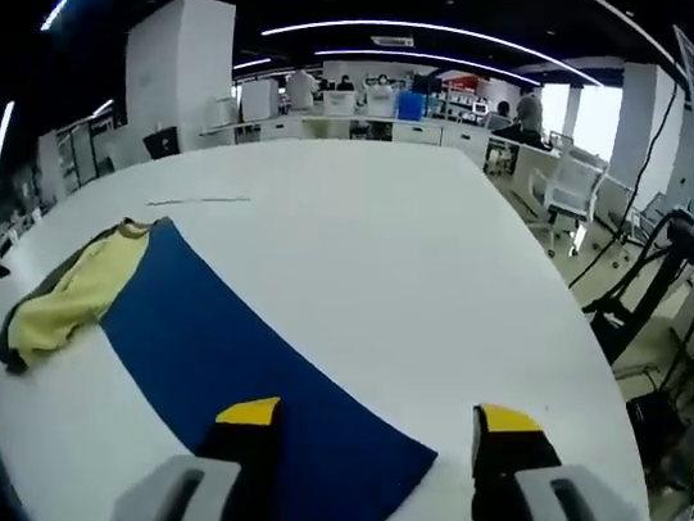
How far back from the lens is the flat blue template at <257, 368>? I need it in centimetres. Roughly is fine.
17 centimetres
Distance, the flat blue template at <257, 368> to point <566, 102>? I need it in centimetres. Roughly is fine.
607 centimetres
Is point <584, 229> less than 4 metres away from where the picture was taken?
yes
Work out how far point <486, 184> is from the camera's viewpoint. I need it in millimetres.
531 millimetres
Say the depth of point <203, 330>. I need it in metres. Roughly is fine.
0.20 metres
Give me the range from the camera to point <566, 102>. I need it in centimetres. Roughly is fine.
322 centimetres
